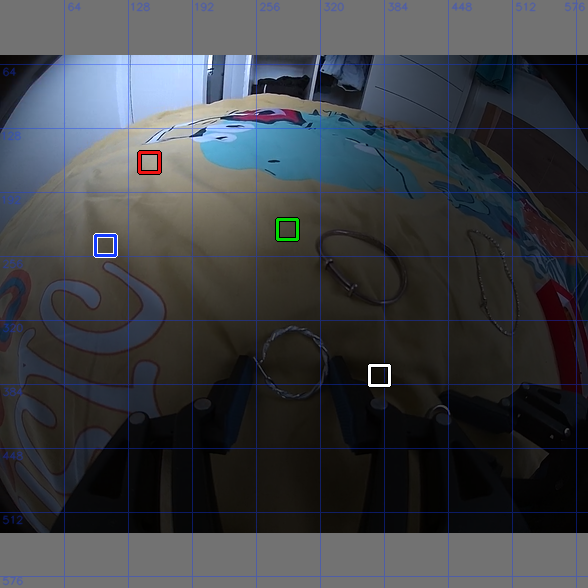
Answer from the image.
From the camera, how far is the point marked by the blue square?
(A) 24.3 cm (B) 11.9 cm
(B) 11.9 cm
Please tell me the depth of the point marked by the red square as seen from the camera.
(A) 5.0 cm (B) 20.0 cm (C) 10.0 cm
(B) 20.0 cm
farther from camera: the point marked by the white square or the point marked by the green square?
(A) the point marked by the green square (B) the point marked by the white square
(A) the point marked by the green square
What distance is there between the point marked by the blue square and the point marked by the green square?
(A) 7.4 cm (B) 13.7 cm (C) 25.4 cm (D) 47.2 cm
(B) 13.7 cm
